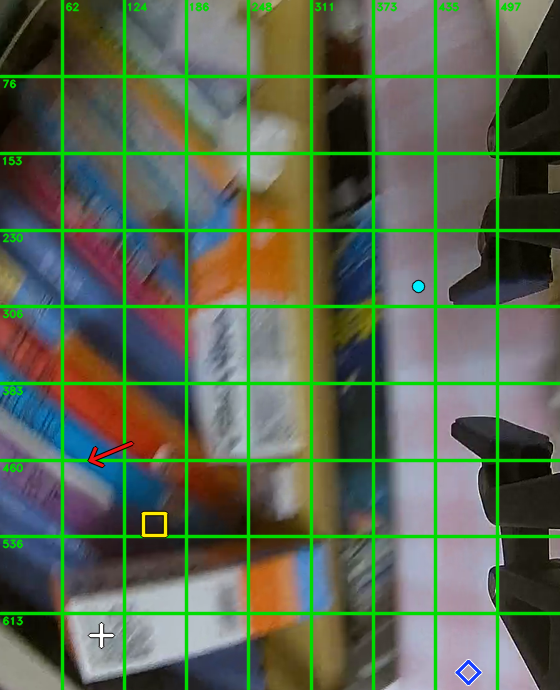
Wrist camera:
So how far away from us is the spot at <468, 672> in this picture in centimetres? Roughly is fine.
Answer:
20
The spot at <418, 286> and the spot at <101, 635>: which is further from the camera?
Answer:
spot at <418, 286>
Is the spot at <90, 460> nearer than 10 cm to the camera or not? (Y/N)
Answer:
N
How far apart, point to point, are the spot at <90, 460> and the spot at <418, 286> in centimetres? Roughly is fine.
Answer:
21
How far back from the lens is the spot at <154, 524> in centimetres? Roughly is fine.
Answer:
26
